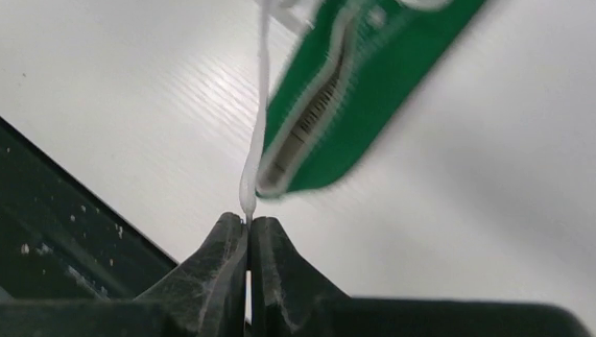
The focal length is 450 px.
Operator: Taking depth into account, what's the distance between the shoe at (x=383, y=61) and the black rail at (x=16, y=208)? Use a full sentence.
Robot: The distance separating the shoe at (x=383, y=61) and the black rail at (x=16, y=208) is roughly 12.7 inches.
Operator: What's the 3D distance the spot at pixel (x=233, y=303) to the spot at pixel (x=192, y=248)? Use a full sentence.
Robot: The vector from the spot at pixel (x=233, y=303) to the spot at pixel (x=192, y=248) has a length of 10.6 inches.
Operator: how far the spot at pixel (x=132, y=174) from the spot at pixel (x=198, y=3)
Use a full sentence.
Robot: The Euclidean distance from the spot at pixel (x=132, y=174) to the spot at pixel (x=198, y=3) measures 5.3 inches.
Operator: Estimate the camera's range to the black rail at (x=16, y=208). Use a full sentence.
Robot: The black rail at (x=16, y=208) appears at a camera distance of 14.2 inches.
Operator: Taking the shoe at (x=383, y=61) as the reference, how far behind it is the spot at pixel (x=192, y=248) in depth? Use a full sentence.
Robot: With the shoe at (x=383, y=61) set to zero depth, the spot at pixel (x=192, y=248) sits at 3.7 inches.
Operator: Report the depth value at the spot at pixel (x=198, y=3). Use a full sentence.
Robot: By my estimate, the spot at pixel (x=198, y=3) is 11.4 inches from the camera.
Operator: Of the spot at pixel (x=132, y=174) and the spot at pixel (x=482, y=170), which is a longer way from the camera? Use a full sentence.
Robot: Seen from the camera, of the spot at pixel (x=132, y=174) and the spot at pixel (x=482, y=170) the further one is the spot at pixel (x=132, y=174).
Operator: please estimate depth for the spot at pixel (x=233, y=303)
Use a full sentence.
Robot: The spot at pixel (x=233, y=303) is at a depth of 3.0 inches.
